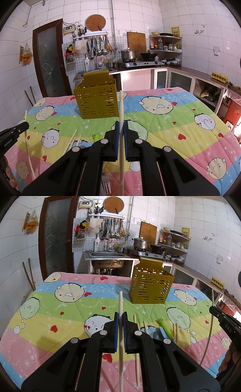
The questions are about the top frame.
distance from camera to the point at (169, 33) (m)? 1.40 m
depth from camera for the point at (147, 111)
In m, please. 0.36 m
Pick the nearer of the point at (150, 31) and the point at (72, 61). the point at (72, 61)
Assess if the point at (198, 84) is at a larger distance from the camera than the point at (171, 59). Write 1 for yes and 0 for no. 0
